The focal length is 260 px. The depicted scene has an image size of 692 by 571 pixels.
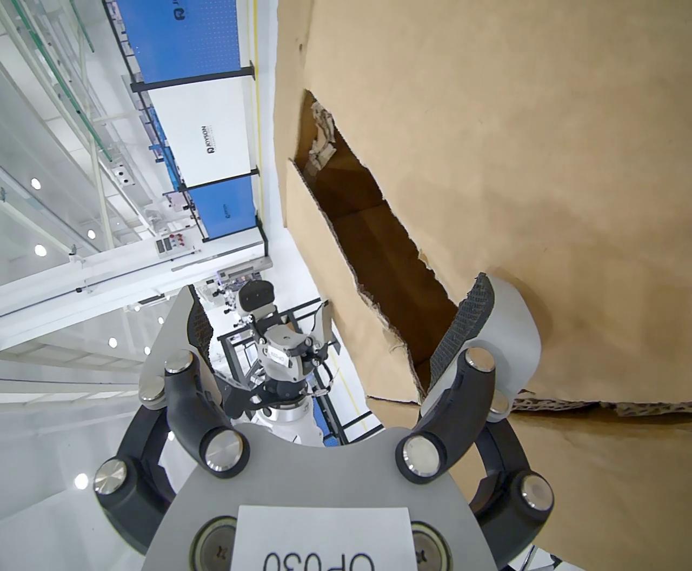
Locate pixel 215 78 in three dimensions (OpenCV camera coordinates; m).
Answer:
(-1.181, -1.943, 2.478)

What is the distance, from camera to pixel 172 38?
2.032 m

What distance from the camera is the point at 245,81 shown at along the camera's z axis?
2646mm

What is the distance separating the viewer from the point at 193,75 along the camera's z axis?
2366 millimetres

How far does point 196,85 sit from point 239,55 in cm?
51.7

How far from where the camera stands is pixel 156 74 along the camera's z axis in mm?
2212

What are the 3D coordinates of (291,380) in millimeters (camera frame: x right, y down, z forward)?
(-53, 133, 316)

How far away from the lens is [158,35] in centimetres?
196.8

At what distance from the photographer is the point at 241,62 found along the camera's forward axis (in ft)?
8.058

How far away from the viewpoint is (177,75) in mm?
2303

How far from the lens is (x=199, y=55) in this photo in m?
2.244

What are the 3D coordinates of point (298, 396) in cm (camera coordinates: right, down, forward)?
(-4.8, 16.4, 33.9)

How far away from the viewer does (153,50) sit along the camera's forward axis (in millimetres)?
2048
